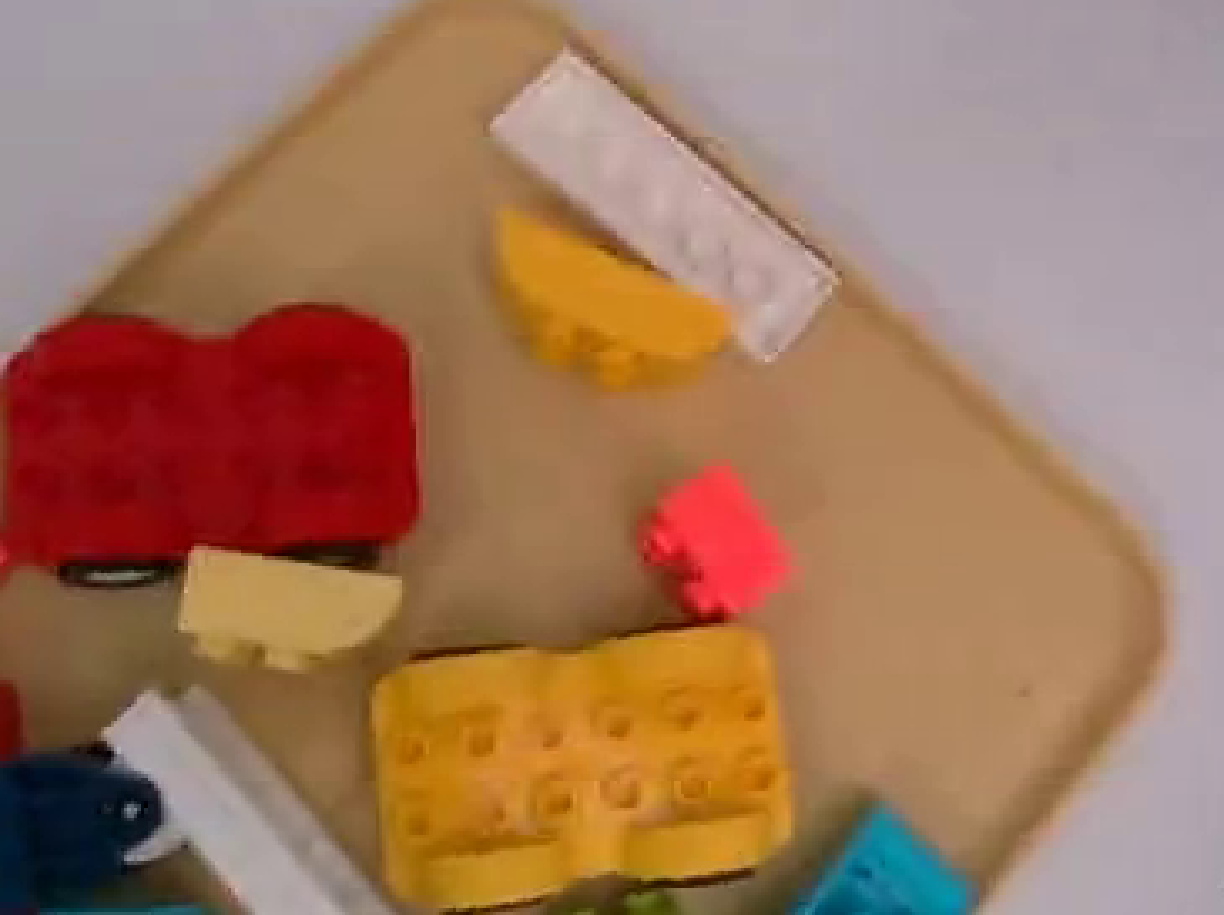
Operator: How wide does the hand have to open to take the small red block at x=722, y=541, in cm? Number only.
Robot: 2.9
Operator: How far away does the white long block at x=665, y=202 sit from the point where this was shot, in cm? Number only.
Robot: 34.8
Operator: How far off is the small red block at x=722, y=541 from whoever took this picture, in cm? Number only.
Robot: 31.3
